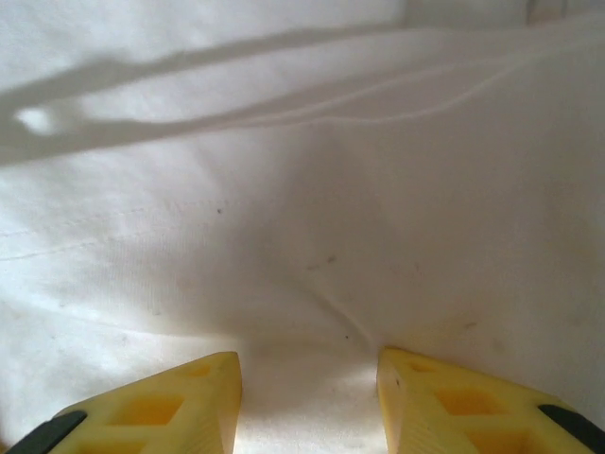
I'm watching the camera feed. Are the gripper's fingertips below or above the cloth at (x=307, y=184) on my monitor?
In the image, the gripper's fingertips are below the cloth at (x=307, y=184).

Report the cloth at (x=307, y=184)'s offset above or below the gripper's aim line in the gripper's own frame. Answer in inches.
Move 1.6 in up.

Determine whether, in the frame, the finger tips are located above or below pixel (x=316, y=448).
In the frame, the finger tips are above pixel (x=316, y=448).

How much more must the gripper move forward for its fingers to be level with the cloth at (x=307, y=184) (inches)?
The cloth at (x=307, y=184) is 0.9 in ahead.

